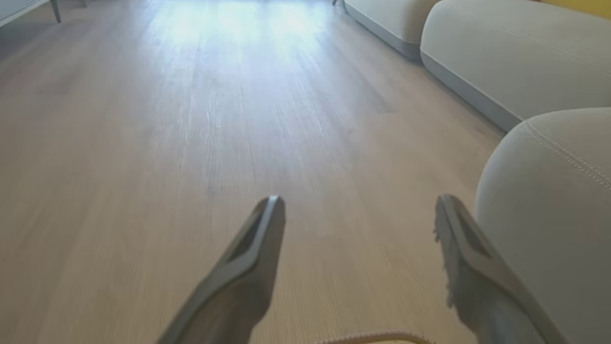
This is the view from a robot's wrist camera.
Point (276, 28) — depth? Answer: That's 235.0 cm.
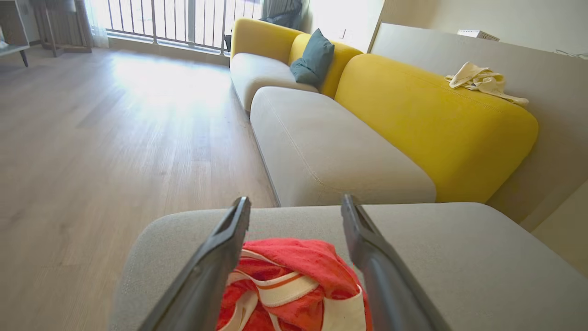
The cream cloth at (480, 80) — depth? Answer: That's 87.5 cm.
